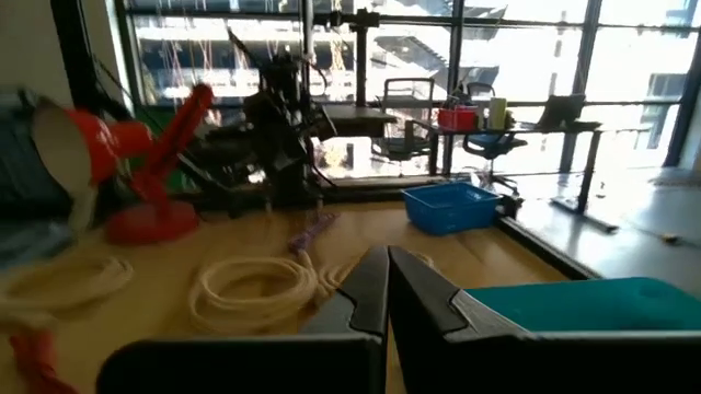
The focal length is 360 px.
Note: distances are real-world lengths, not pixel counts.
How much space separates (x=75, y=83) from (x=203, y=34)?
9.753 ft

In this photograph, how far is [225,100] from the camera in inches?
130.79

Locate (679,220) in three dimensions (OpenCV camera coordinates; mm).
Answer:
(2650, 182, 2875)

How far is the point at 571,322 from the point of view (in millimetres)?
336

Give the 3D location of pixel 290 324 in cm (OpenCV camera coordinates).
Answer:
(-7.2, 13.8, 38.6)

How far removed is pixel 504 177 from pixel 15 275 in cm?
367.1

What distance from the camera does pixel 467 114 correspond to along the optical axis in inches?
92.56

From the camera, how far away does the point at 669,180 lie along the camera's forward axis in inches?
151.20

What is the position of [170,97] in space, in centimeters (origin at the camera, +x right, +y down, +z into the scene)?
(-173.4, -93.6, 327.6)

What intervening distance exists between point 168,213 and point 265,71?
311 mm

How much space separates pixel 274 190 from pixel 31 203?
48.0 cm

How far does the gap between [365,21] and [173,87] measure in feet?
8.671

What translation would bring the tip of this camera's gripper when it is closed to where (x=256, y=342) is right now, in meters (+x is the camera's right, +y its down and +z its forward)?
(-0.020, -0.004, -0.074)

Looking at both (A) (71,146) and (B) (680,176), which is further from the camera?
(B) (680,176)

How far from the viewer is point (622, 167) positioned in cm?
396.0

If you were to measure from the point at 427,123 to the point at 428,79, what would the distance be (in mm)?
775

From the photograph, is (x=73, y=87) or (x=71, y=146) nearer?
(x=71, y=146)

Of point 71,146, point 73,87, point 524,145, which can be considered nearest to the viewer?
point 71,146

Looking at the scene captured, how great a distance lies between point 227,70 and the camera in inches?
129.08

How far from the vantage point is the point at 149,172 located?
619 millimetres

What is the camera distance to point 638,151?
12.899 feet

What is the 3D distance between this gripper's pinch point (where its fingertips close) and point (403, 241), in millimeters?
490

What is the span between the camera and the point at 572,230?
2721mm

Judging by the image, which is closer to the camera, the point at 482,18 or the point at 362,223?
the point at 362,223

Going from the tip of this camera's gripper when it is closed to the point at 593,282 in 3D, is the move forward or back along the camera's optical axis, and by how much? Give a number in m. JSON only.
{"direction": "forward", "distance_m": 0.225}

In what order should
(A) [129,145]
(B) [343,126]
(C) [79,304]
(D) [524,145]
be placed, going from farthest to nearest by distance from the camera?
(D) [524,145] → (B) [343,126] → (A) [129,145] → (C) [79,304]

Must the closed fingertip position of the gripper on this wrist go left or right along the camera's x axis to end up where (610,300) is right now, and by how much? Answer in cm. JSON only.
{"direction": "right", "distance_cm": 23.3}
